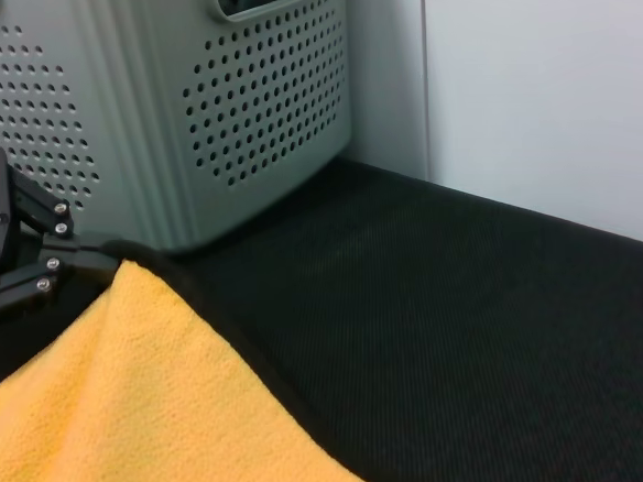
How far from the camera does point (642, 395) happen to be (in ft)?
0.900

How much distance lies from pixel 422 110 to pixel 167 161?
0.721ft

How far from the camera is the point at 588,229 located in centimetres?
39.4

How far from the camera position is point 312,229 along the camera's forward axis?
43.0cm

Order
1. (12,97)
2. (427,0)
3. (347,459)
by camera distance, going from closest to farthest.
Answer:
(347,459)
(12,97)
(427,0)

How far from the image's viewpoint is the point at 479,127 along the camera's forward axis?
480 mm

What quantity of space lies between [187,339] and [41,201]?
0.094m

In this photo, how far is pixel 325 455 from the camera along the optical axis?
26.0cm

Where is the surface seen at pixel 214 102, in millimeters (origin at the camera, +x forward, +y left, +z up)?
(383, 61, 79)

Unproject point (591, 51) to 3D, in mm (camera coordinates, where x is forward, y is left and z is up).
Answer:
(400, -162, 114)

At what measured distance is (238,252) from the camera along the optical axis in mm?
410

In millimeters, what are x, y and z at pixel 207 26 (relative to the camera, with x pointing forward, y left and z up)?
(363, 61, 116)

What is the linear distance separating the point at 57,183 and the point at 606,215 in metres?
0.345

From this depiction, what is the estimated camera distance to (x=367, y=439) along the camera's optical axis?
266mm

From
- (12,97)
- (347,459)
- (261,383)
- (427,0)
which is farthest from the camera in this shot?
(427,0)

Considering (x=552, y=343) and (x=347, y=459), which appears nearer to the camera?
(x=347, y=459)

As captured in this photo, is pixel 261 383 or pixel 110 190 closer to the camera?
pixel 261 383

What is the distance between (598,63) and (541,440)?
0.809ft

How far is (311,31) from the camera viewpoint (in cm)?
44.9

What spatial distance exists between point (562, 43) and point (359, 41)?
0.540 ft

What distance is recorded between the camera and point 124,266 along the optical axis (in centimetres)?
34.2

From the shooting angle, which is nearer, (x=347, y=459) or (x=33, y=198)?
(x=347, y=459)

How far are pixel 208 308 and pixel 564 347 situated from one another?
0.172 metres
